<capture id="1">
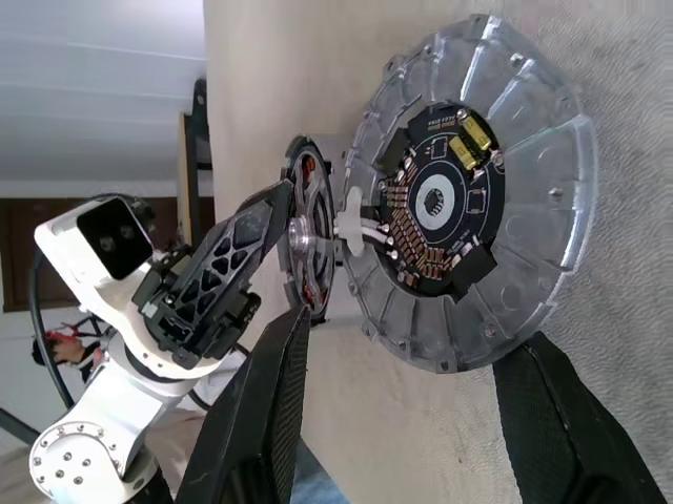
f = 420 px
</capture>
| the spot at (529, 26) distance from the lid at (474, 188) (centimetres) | 4.5 |
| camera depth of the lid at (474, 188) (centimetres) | 9.9 |
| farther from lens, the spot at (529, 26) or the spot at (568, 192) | spot at (529, 26) |
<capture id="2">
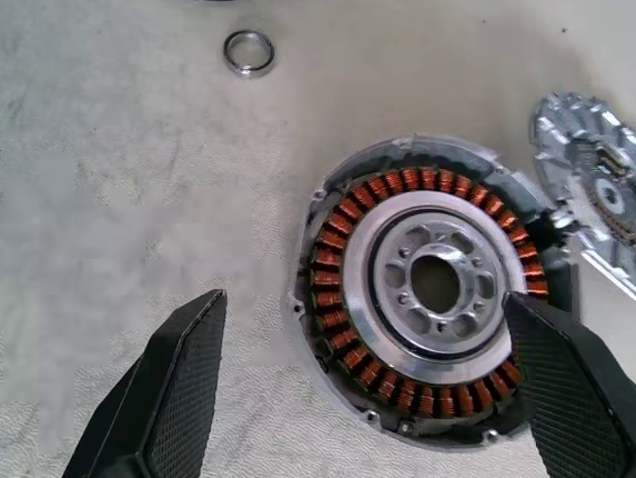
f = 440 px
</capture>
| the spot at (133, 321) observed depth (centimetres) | 13.2 |
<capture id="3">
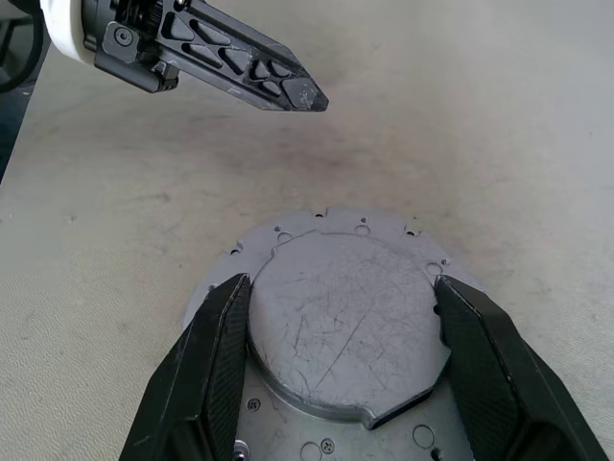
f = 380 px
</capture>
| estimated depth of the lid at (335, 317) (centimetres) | 9.7 |
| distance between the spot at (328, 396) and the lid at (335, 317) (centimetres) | 2.0 |
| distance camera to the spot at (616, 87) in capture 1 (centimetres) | 8.9 |
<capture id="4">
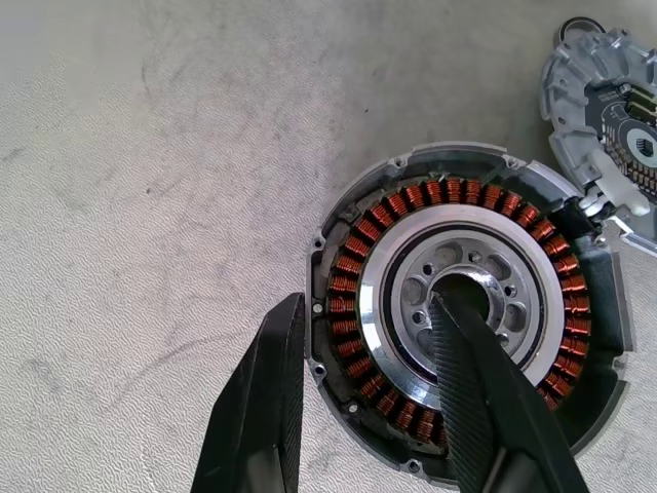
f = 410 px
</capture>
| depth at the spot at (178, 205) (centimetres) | 15.0 |
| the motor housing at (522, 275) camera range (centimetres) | 10.3 |
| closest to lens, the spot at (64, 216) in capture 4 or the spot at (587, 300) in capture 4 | spot at (587, 300) in capture 4 |
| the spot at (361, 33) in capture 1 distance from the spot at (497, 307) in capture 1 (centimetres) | 15.8 |
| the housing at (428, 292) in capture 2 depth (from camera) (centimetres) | 14.8 |
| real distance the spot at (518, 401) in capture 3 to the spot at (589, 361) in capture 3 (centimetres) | 7.3 |
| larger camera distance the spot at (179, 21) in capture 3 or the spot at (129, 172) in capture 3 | spot at (129, 172) in capture 3 |
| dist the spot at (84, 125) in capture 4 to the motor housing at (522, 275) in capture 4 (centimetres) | 16.2 |
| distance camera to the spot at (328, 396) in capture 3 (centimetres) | 8.3 |
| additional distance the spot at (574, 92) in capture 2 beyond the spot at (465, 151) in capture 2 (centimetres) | 4.4 |
